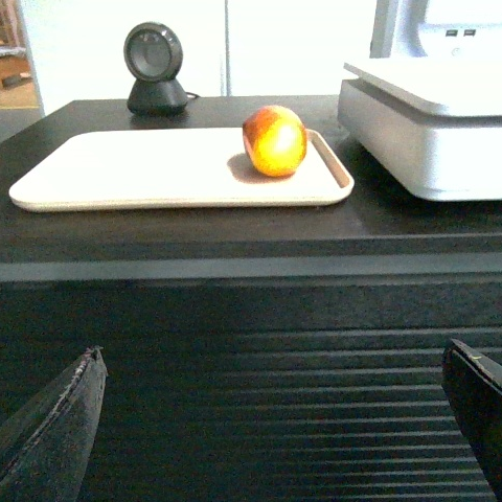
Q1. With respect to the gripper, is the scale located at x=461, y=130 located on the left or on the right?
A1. right

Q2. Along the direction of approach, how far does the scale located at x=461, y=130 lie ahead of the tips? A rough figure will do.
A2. 23cm

